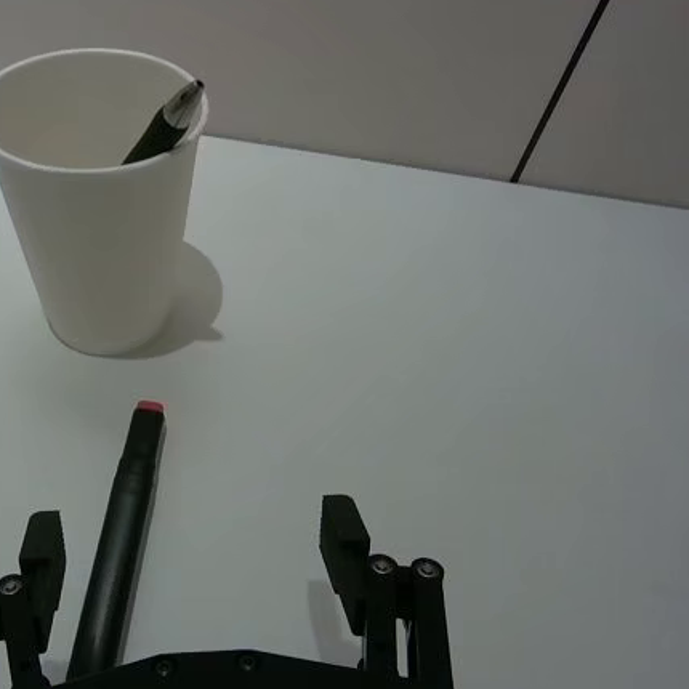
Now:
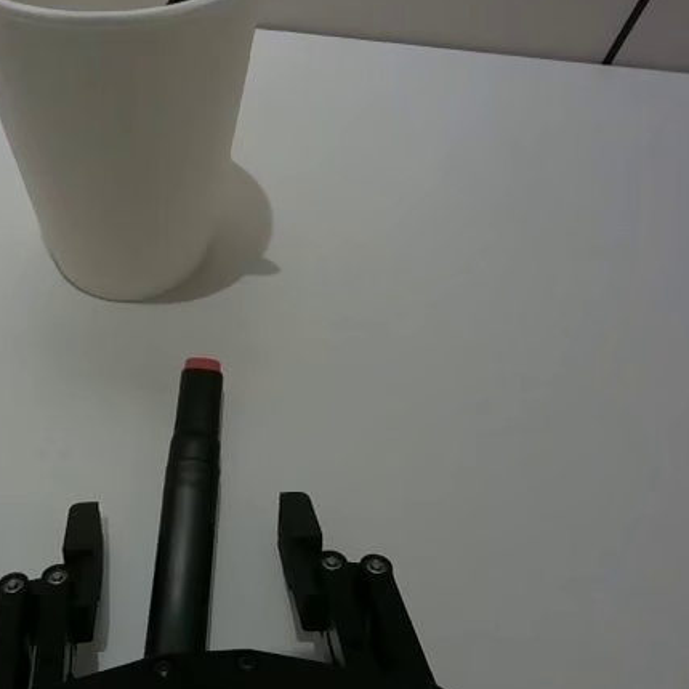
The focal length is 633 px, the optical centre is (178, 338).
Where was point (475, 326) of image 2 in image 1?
[372, 388]
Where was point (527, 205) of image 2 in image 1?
[430, 295]
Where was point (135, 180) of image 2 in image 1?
[104, 270]
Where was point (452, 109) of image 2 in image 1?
[380, 214]
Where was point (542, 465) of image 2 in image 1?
[407, 496]
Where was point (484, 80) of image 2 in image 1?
[410, 191]
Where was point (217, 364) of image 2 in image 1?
[160, 406]
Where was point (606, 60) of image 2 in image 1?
[513, 178]
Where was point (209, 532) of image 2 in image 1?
[142, 527]
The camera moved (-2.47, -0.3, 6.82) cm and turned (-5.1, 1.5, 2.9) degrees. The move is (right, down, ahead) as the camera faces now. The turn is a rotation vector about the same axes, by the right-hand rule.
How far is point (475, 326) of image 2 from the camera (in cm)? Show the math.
In image 1: (372, 388)
Lens distortion: small
Without the rotation = (372, 388) rotated by (5.1, -1.5, -2.9) degrees = (354, 322)
Parallax in x = 354 − 475 = -121 px
Pixels from centre = 354 − 178 = 176 px
Depth = (focal length × move right − pixels from centre × move ahead) ÷ parallax = (633 × (-2.47) − 176 × 6.82) ÷ (-121) = (-1563.51 − 1200.32) ÷ (-121) = -2763.83 ÷ (-121) = 22.8 cm
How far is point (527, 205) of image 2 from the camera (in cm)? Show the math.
In image 1: (430, 295)
Lens distortion: small
Without the rotation = (430, 295) rotated by (5.1, -1.5, -2.9) degrees = (410, 226)
Parallax in x = 410 − 527 = -117 px
Pixels from centre = 410 − 178 = 232 px
Depth = (focal length × move right − pixels from centre × move ahead) ÷ parallax = (633 × (-2.47) − 232 × 6.82) ÷ (-117) = (-1563.51 − 1582.24) ÷ (-117) = -3145.75 ÷ (-117) = 26.9 cm
